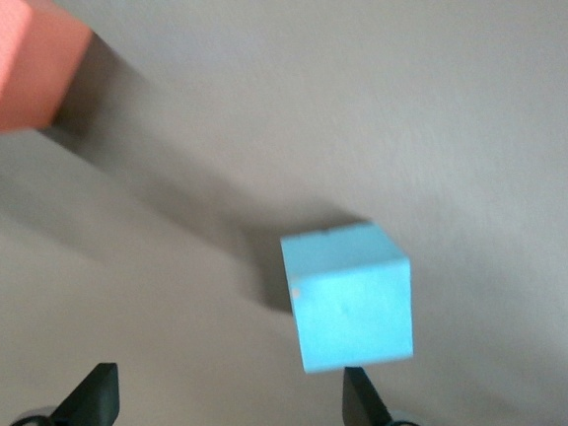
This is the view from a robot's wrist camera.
Prompt: How far is it, along the gripper's heading, from the fingertips to the blue block @ (x=351, y=297) (centimeters)? Return JSON.
Response: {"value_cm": 2.7}

Prompt: So is the orange block @ (x=1, y=59) left of the fingers, or right of them? Return JSON.
Response: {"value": "left"}

Prompt: If the end effector should aim straight at the blue block @ (x=351, y=297), what in-plane move is needed (centimeters)? Return JSON. Count right and down as positive.
Response: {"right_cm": 5.8, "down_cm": -3.2}

